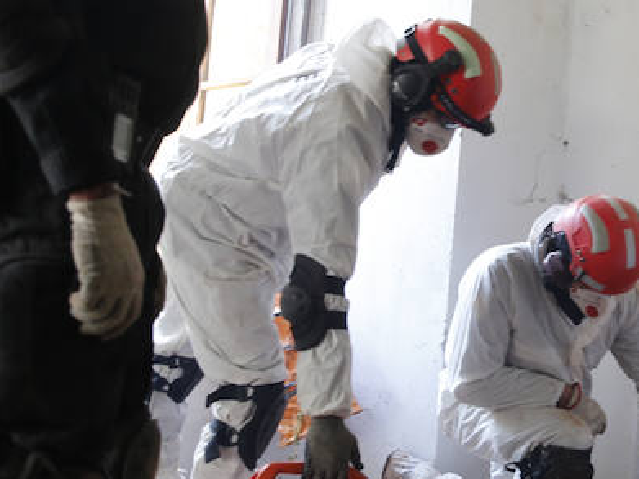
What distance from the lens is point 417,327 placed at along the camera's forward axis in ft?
13.6

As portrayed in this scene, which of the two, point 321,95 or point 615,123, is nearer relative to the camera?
point 321,95

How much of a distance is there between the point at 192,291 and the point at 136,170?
119cm

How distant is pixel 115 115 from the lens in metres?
1.47

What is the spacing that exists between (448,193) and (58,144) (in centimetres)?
282

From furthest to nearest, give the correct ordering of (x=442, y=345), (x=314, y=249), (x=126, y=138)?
(x=442, y=345)
(x=314, y=249)
(x=126, y=138)

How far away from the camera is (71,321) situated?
1423 millimetres

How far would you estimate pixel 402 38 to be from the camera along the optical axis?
8.73ft

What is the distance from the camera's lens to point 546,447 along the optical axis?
9.91ft

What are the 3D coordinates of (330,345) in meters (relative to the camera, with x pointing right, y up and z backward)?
(0.03, -0.23, -2.14)

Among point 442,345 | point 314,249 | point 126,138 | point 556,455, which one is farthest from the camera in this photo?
point 442,345

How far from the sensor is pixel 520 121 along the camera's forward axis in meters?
4.21

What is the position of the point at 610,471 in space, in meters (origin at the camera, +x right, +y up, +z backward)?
(1.25, -1.00, -4.03)

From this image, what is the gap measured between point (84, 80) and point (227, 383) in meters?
1.53

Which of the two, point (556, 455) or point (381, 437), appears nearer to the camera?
point (556, 455)

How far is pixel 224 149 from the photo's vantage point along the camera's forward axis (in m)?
2.72

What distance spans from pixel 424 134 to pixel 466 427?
115 cm

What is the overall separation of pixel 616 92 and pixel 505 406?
1.75 m

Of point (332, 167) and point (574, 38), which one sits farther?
point (574, 38)

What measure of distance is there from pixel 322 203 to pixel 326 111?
29 centimetres

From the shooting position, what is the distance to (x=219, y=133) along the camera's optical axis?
275 cm

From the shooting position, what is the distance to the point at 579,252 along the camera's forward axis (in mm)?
2969

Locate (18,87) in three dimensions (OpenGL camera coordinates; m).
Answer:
(-0.39, 0.20, -1.35)
